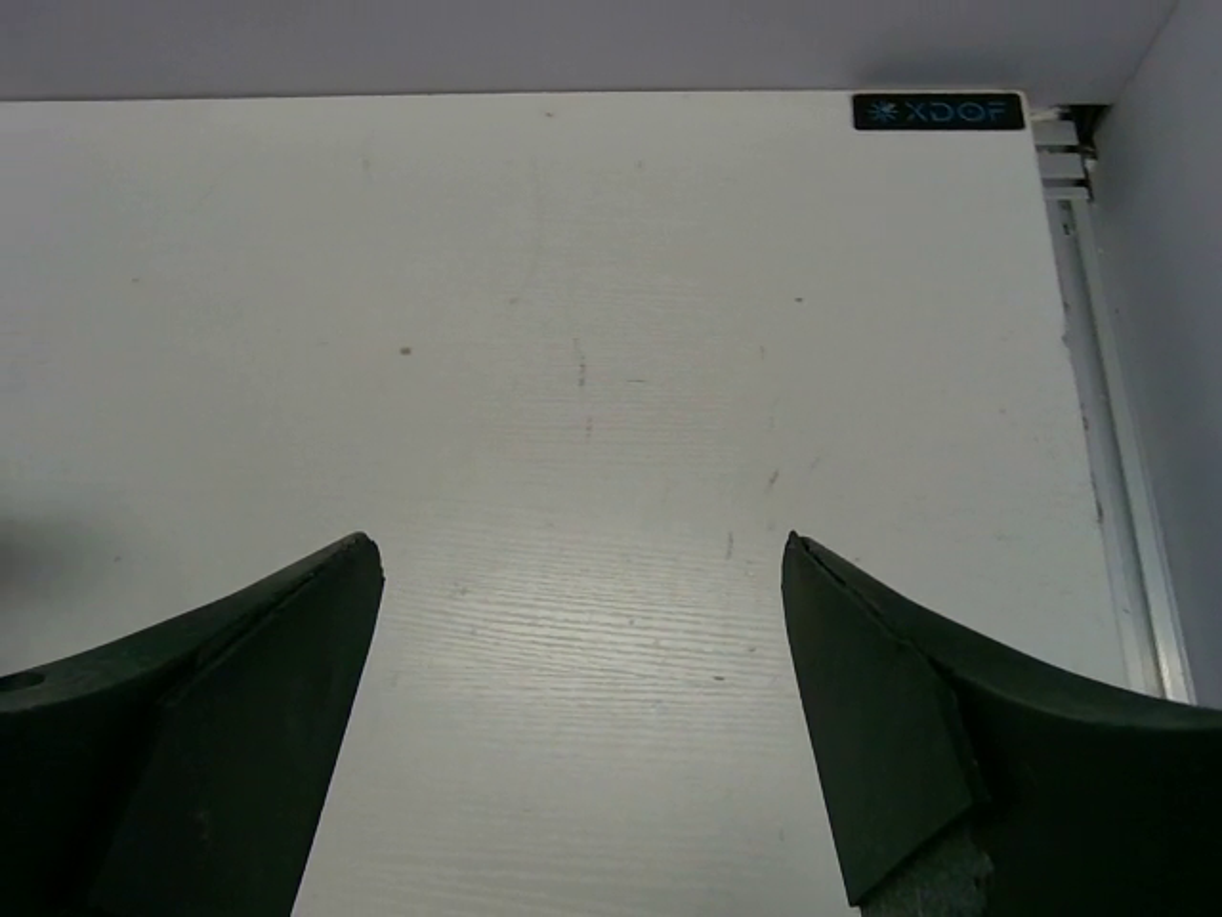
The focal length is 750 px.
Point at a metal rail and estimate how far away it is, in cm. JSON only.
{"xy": [1119, 478], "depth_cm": 41.2}
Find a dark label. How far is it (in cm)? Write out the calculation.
Pixel: (938, 109)
Edge pixels: (854, 111), (1022, 111)
Apparent size = 1022 - 854 = 168 px
Physical size: about 10.9 cm
Distance = focal length * physical size / apparent size = 750 * 10.9 / 168 = 48.7 cm
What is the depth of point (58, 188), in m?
0.55
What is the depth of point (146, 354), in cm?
47.9
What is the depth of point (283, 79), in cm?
54.9
